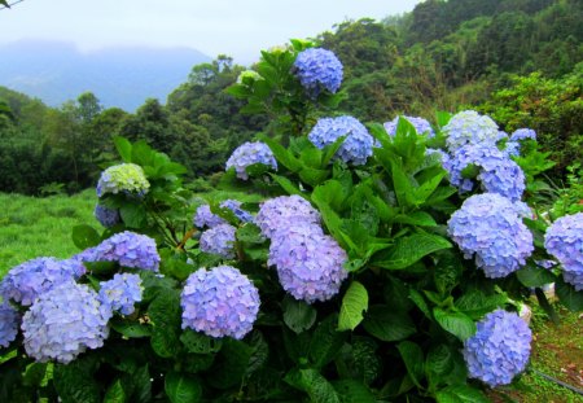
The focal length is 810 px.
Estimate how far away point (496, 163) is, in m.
1.948
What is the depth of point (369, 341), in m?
1.756
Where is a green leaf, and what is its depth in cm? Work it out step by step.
Pixel: (353, 306)
Edges: (346, 329), (359, 283)
Size in the image = sqrt((359 - 346)^2 + (329 - 283)^2) = 48 px
True size ≈ 9.5 cm
Depth = focal length * true size / size in the image = 810 * 9.5 / 48 = 160.3 cm
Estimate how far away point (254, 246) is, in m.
1.817
